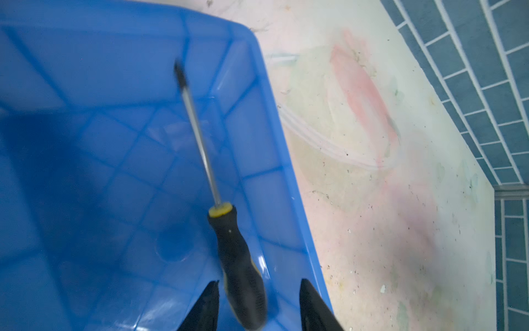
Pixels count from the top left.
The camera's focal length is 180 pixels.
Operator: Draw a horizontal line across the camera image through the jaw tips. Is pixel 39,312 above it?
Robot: No.
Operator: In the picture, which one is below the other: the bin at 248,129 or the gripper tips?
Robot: The gripper tips appear below the bin at 248,129 in the picture.
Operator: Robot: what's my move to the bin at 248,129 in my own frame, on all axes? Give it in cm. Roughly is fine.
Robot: 0 cm to the left, 6 cm up and 7 cm forward, relative to the hand.
